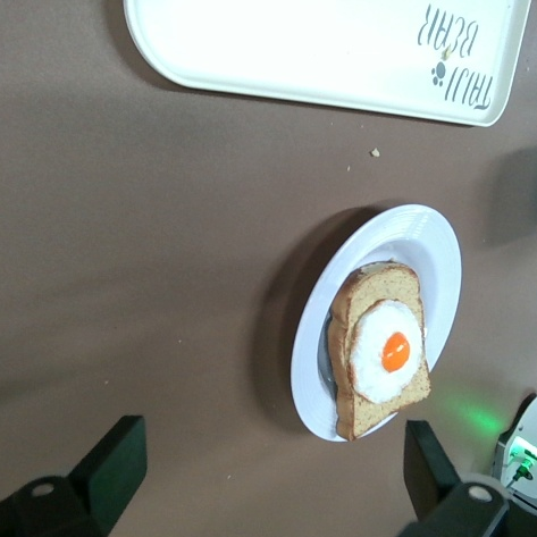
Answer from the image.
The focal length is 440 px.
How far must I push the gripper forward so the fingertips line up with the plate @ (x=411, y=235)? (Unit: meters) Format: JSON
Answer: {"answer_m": 0.216}
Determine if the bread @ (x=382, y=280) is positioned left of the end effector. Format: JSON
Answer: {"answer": false}
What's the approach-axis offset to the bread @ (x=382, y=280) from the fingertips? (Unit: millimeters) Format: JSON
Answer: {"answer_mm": 218}
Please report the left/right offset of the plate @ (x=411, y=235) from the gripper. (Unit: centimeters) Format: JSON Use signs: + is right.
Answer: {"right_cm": 10.1}
